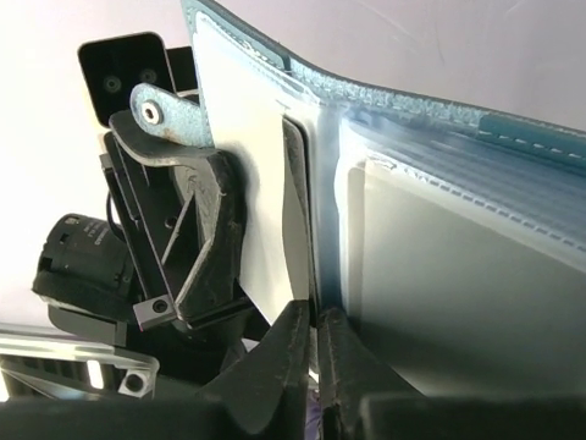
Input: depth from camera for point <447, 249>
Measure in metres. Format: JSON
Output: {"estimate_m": 0.101}
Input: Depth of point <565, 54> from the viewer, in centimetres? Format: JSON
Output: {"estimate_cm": 52.2}
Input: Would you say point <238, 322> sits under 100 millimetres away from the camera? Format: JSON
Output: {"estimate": false}
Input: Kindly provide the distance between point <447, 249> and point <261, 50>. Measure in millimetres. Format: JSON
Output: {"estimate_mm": 61}
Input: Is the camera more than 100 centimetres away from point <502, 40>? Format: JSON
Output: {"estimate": false}
